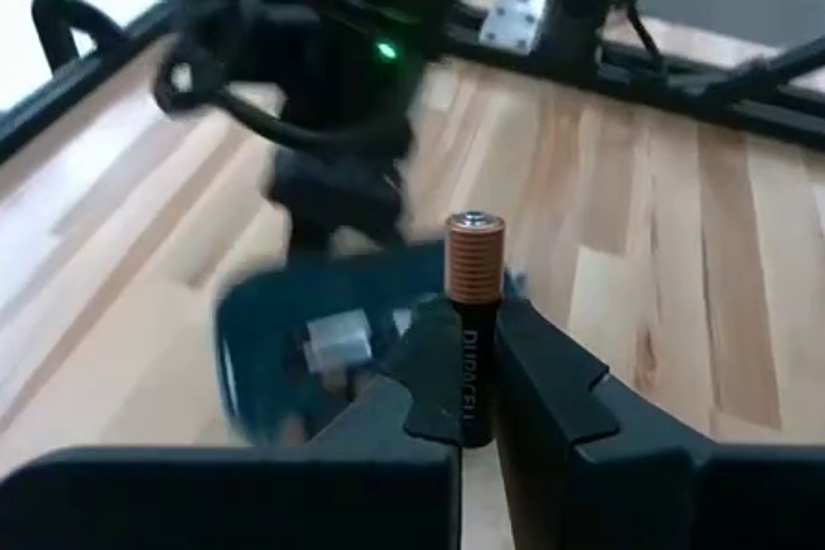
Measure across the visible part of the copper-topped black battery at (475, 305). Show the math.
Real size ≈ 3.7 cm
Endpoints: (475, 213), (475, 447)
Apparent size = 447 - 213 = 234 px
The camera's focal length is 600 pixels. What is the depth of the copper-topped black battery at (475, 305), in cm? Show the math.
Depth = focal length · real size / apparent size = 600 · 3.7 / 234 = 9.5 cm
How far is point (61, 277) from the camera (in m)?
0.365
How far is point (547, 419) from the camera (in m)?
0.066
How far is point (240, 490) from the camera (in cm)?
3.5
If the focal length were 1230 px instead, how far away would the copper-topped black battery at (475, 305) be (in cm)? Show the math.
Depth = focal length · real size / apparent size = 1230 · 3.7 / 234 = 19.4 cm
